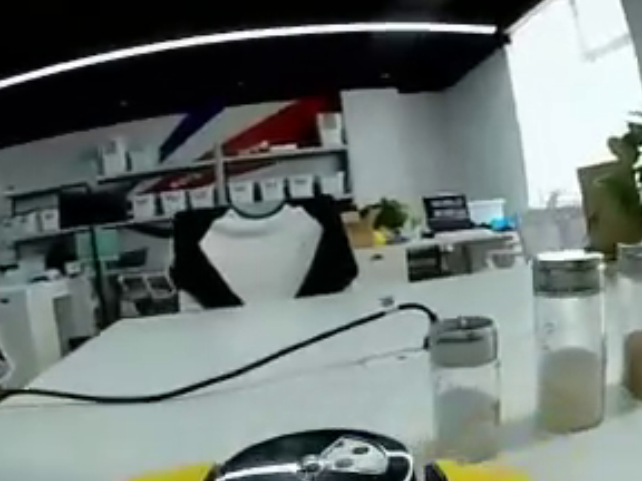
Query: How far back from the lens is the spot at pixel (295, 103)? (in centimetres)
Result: Roughly 518.4cm.
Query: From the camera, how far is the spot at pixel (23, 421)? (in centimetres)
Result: Roughly 38.9cm.
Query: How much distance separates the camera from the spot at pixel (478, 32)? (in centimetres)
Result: Roughly 411.0cm.
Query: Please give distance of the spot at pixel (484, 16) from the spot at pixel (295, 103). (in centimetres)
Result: Roughly 231.9cm.
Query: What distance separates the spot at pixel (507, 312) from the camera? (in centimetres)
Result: Roughly 68.1cm.
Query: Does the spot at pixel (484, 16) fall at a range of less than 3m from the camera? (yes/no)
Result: No.
